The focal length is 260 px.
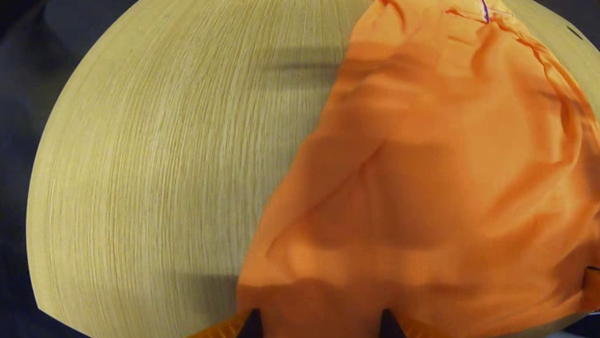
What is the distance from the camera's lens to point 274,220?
136 millimetres

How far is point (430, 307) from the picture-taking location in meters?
0.104

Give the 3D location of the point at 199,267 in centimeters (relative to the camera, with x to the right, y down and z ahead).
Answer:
(-6.3, 6.5, 13.6)

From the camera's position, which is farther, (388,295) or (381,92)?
(381,92)

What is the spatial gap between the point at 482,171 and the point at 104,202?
0.261 metres

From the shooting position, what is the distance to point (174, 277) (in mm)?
135

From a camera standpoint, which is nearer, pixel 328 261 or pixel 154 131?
pixel 328 261

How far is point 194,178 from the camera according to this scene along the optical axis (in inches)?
5.93

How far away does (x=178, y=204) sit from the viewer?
0.482 feet

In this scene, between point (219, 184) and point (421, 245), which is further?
point (219, 184)

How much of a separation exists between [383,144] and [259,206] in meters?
0.081

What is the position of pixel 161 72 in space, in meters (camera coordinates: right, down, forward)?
(-0.115, -0.097, 0.177)

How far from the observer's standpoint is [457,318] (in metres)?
0.099

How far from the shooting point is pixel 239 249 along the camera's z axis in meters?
0.137

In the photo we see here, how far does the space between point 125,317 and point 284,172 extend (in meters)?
0.175

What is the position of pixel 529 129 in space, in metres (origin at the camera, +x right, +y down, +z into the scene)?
(0.164, -0.044, 0.129)

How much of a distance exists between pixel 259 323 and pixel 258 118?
138 mm

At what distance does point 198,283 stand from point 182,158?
90 mm

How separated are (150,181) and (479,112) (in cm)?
22.6

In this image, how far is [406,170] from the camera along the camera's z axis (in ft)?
0.431

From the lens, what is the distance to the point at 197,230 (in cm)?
14.2
